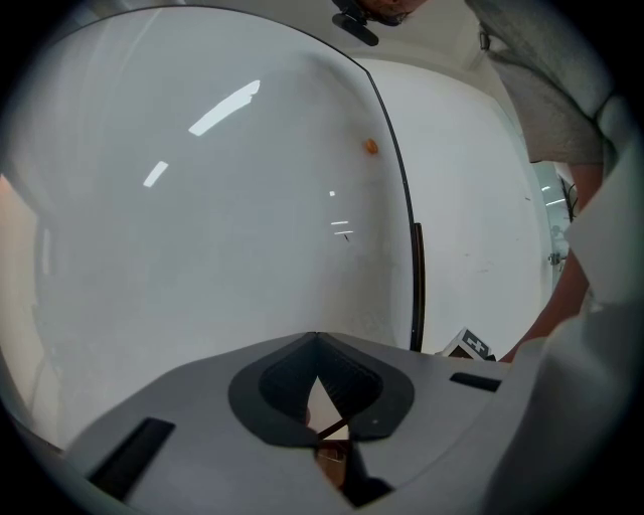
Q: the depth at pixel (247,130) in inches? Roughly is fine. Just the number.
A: 5
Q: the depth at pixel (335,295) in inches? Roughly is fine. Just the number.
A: 7
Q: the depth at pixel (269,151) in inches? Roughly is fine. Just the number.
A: 5
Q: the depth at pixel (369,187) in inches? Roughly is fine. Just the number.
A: 8
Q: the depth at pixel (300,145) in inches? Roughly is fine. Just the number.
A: 6
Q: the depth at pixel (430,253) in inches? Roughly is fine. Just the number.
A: 12
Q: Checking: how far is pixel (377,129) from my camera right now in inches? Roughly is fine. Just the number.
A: 10
